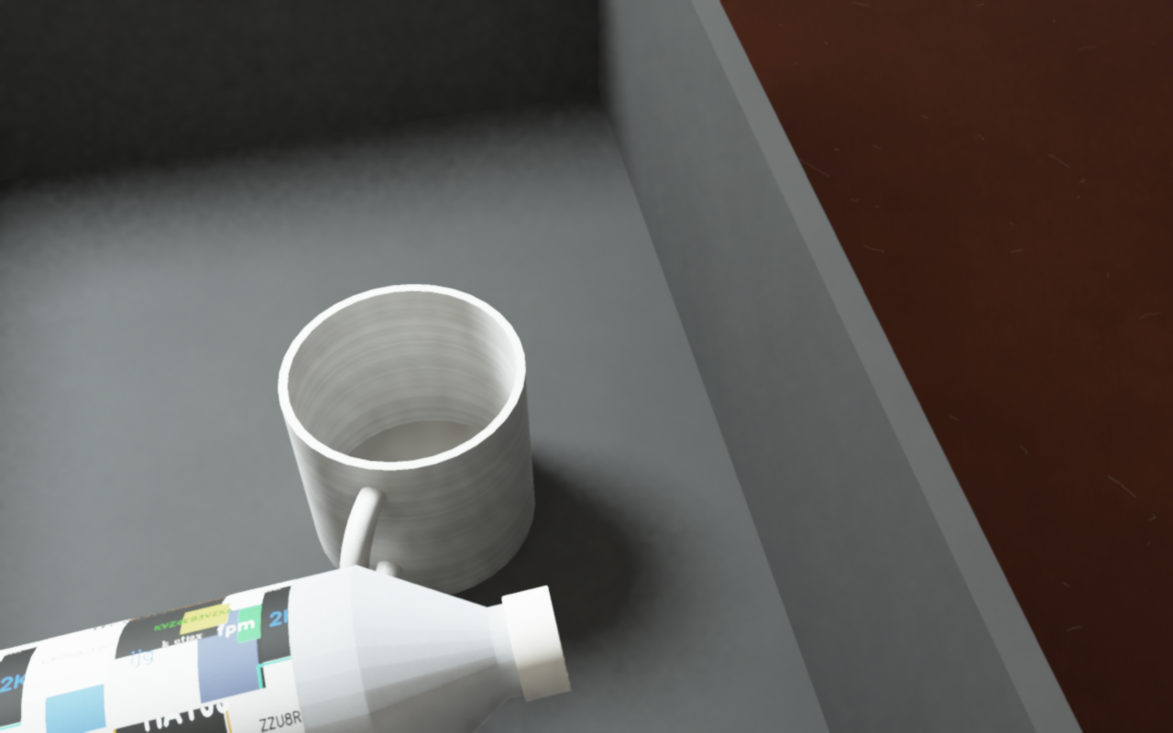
Prompt: Is the spot at pixel (39, 629) more than 100 cm from where the picture was taken? Write 1 for yes and 0 for no.
Response: 0

Prompt: Is the mug at (410, 408) less than 30 cm out from the lens? Write 1 for yes and 0 for no.
Response: 0

Prompt: From where this photo was taken, how far away is the spot at pixel (735, 112) (cm)?
Response: 47.7

Prompt: Depth reading at the spot at pixel (717, 56) (cm)?
Response: 48.9

Prompt: Compute the depth of the spot at pixel (738, 476) in camera coordinates. Answer in cm.
Response: 56.9

